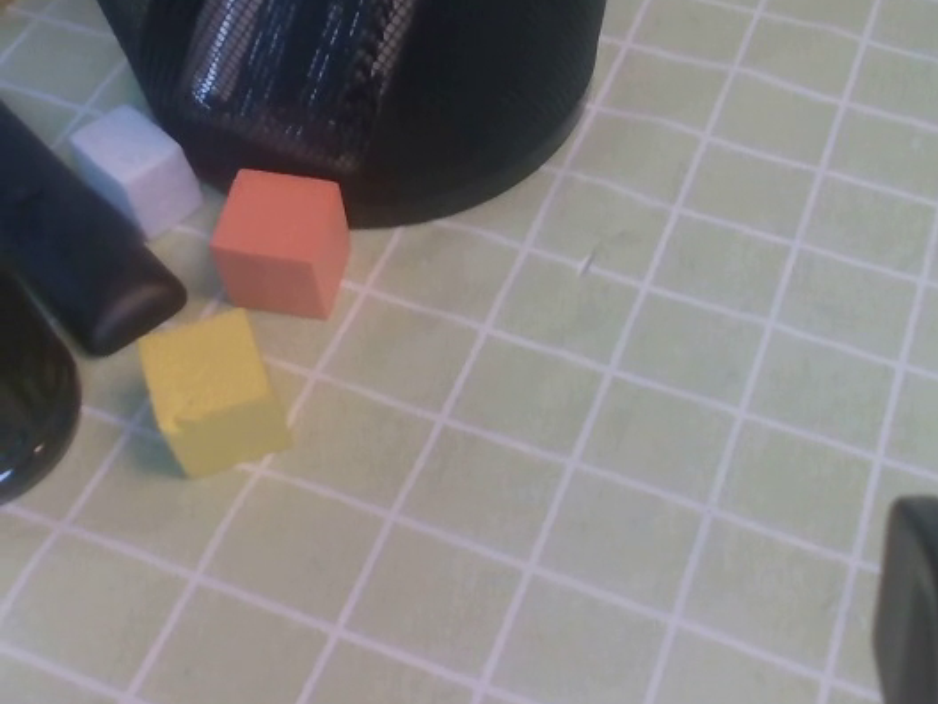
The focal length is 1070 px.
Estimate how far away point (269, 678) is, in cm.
31.9
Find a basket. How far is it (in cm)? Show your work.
Position in the image: (446, 95)
Opposite edges: (137, 81), (590, 81)
Size in the image = 590 - 137 = 453 px
True size ~ 17.0 cm
Depth = focal length * true size / size in the image = 1070 * 17.0 / 453 = 40.2 cm
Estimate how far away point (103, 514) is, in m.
0.345
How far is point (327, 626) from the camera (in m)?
0.328
